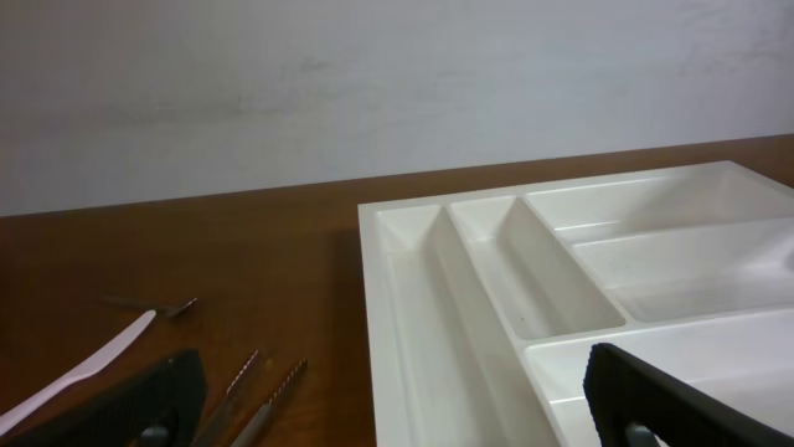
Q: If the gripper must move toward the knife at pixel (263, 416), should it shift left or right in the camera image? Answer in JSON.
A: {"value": "left"}
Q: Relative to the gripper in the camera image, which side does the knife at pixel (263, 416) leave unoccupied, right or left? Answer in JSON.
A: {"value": "right"}
